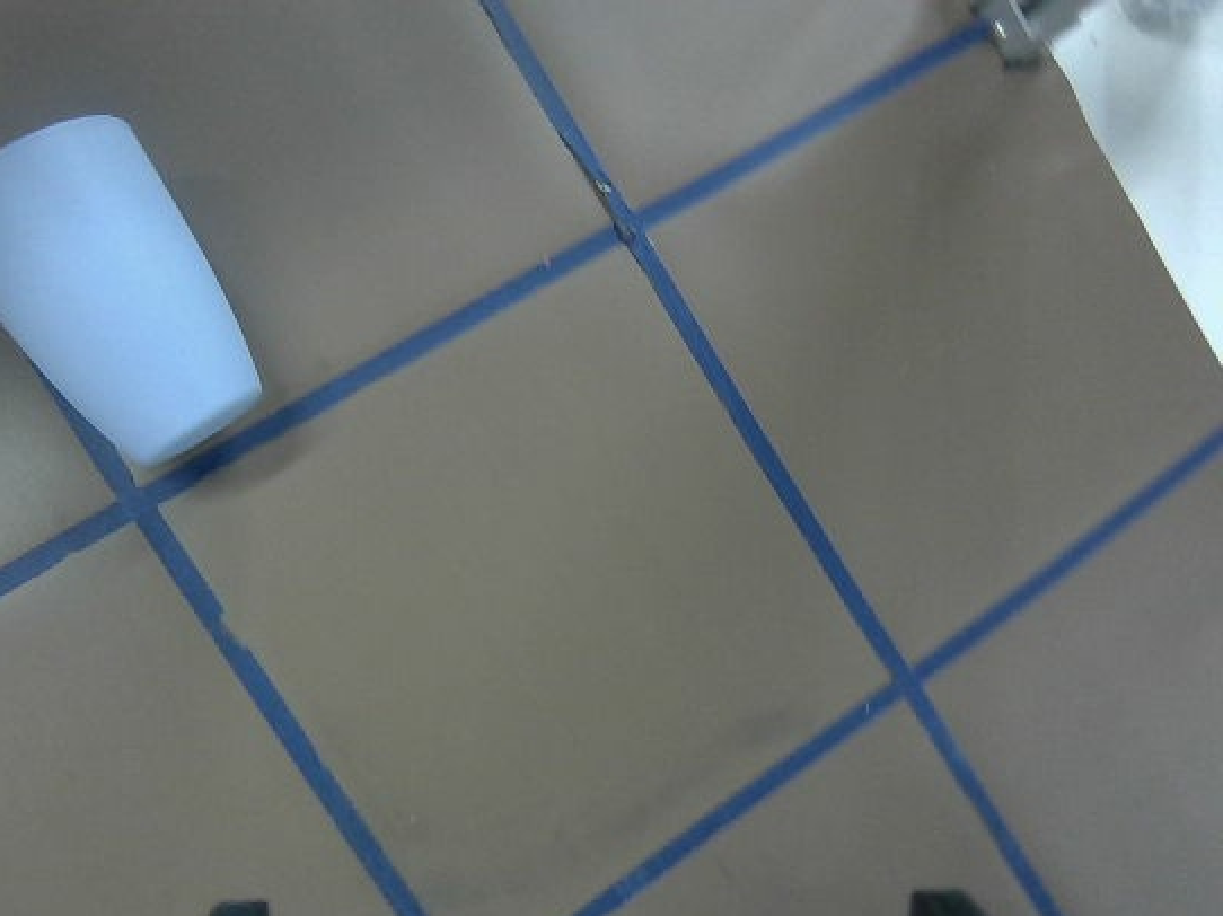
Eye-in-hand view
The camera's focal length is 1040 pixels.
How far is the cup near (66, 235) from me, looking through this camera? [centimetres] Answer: about 34.7 centimetres
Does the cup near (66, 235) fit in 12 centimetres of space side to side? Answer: yes
